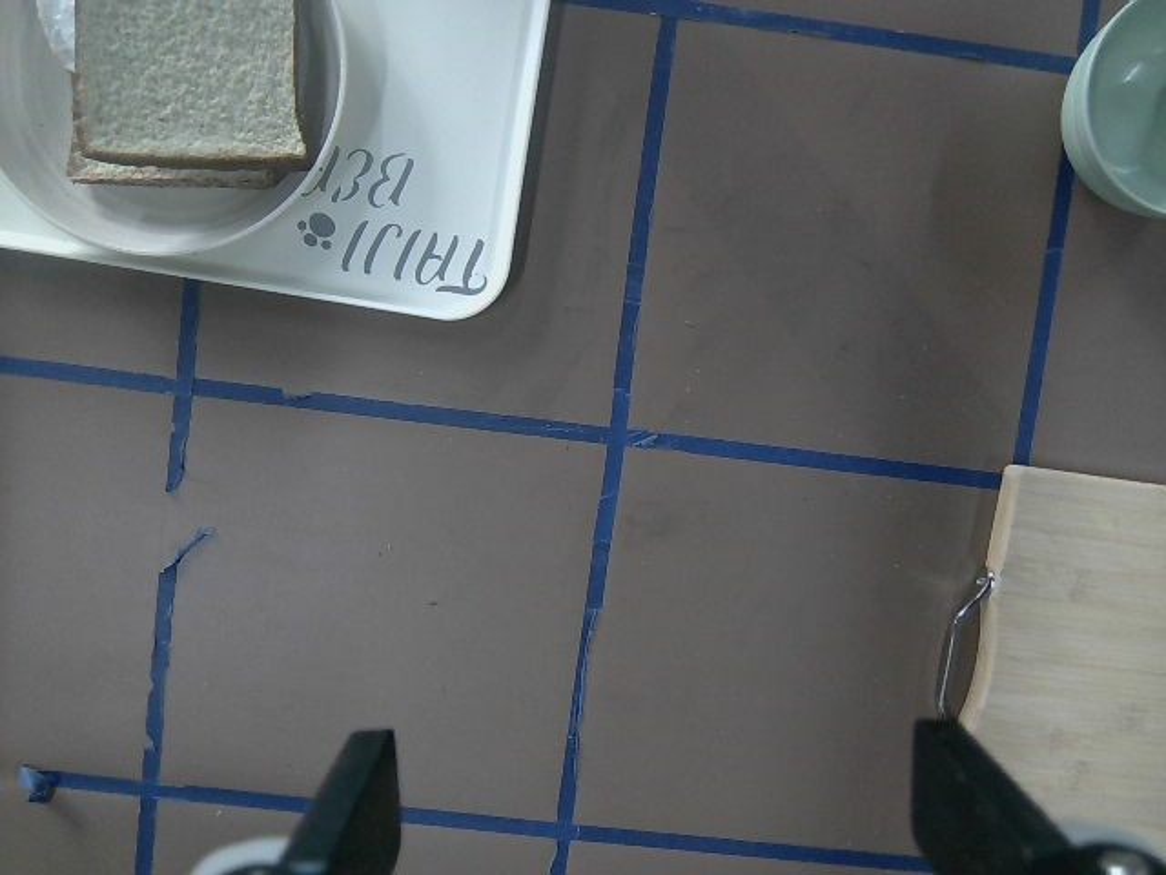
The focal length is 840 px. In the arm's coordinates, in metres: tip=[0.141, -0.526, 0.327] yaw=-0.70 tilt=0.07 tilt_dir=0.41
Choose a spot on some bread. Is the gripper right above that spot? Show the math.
Bread: pixel (184, 81)
Going straight down, the gripper lands at: (593, 520)
Offset right in the image: about -0.200 m
Offset up in the image: about 0.231 m
Image right, in the arm's axes = (cos(yaw), sin(yaw)) = (cos(-0.70), sin(-0.70)) = (0.765, -0.644)
Image up, in the arm's axes = (-sin(yaw), cos(yaw)) = (0.644, 0.765)
Move = offset right * image right + offset up * image up = -0.200 * (0.765, -0.644) + 0.231 * (0.644, 0.765) = (-0.004, 0.306) m
Target = tip + move = (0.141, -0.526) + (-0.004, 0.306) = (0.137, -0.220) m
Length of the move = sqrt((-0.004)^2 + 0.306^2) = 0.306 m
Lined up (within 0.02 m)? 0.306 >= 0.02, so no
